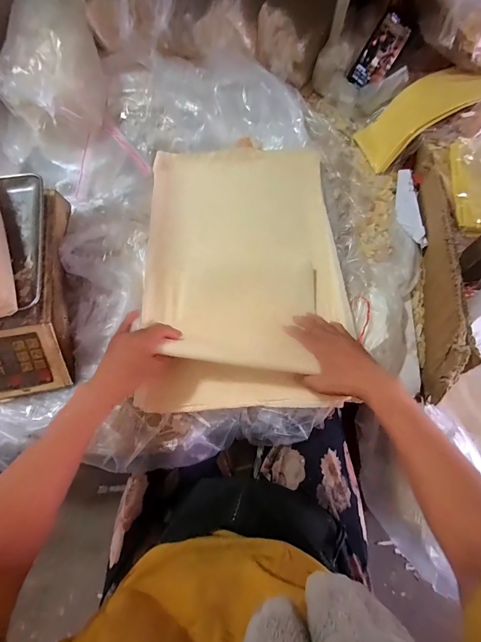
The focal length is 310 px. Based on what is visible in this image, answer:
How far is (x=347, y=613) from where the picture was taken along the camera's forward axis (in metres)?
0.211

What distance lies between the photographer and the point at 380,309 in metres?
0.513

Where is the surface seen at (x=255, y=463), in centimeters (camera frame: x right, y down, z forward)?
(2.5, 22.1, 48.8)

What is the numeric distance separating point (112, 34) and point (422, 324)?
35.25 inches

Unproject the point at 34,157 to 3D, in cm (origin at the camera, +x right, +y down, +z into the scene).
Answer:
(-40.0, -31.9, 62.3)

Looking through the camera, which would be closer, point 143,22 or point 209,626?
point 209,626

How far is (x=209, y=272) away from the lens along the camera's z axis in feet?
1.793

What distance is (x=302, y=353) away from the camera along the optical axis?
0.490m

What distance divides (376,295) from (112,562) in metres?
0.570

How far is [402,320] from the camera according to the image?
1.713 feet

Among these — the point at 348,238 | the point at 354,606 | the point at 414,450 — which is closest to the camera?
the point at 354,606

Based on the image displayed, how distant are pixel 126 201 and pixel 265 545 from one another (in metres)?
0.587

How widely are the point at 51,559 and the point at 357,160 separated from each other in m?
1.091

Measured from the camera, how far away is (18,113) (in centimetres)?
61.9

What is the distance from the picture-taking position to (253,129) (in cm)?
63.7

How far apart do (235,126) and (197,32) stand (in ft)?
0.866

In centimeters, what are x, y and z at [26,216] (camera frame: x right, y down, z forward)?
(-31.7, -15.5, 47.5)

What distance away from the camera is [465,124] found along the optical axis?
0.576m

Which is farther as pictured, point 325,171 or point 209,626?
point 325,171

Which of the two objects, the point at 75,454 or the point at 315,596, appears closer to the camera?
the point at 315,596

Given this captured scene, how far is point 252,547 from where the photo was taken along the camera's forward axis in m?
0.352

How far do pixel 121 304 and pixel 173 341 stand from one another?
0.382ft

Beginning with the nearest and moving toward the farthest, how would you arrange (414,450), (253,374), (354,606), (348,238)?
(354,606), (414,450), (253,374), (348,238)
